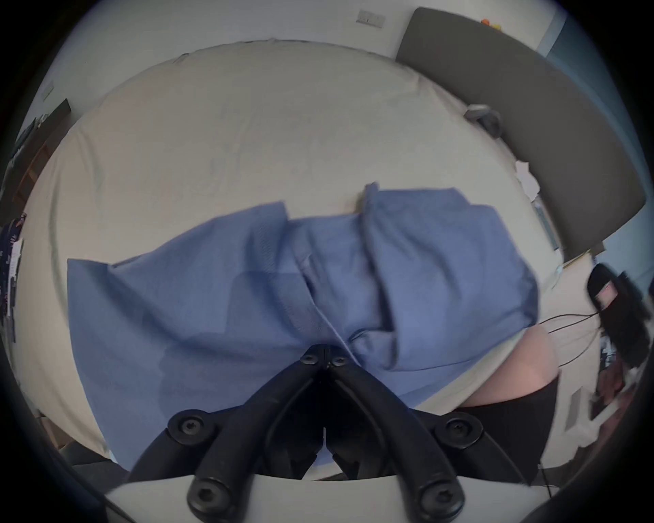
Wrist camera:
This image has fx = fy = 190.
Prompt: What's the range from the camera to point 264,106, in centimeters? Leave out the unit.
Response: 20.8

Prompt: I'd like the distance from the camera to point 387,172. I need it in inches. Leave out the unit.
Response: 7.6

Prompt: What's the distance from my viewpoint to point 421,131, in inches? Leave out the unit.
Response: 10.2

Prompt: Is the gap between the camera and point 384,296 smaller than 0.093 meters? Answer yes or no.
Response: no

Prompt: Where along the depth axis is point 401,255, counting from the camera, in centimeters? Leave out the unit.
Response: 15.1

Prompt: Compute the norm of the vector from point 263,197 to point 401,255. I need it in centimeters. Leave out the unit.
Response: 12.4

